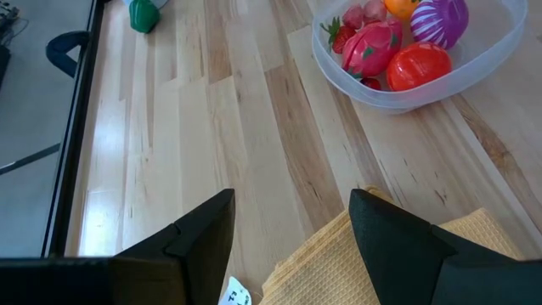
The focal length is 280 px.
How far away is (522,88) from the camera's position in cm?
25.5

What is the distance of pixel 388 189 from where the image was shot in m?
0.26

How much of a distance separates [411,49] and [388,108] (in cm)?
6.0

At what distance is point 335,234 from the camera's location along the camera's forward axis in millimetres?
215

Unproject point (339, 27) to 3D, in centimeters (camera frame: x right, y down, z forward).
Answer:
(8.0, -14.7, 32.3)

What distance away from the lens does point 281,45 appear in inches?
15.25

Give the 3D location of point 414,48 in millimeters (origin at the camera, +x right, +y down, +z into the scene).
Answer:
(139, -101, 264)

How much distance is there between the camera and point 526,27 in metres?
0.28

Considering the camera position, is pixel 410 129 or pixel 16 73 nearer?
pixel 410 129

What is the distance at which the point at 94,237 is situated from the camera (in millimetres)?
358

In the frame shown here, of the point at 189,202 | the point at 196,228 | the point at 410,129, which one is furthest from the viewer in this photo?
the point at 189,202

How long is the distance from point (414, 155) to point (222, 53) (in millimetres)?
309

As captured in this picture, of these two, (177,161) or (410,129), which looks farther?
(177,161)

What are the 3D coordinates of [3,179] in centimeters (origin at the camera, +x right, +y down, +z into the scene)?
(-189.9, 19.3, 195.0)

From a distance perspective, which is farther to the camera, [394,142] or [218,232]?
[394,142]

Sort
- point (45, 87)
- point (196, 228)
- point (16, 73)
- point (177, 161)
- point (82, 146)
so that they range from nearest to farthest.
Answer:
point (196, 228) < point (177, 161) < point (82, 146) < point (45, 87) < point (16, 73)

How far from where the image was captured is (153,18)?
513mm

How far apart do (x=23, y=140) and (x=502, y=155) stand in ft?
9.16

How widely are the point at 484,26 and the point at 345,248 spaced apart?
284mm

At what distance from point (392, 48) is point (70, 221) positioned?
46.9 cm

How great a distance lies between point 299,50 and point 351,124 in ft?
0.45

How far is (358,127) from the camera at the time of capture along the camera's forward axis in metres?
0.30

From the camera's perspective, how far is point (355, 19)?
1.051 ft
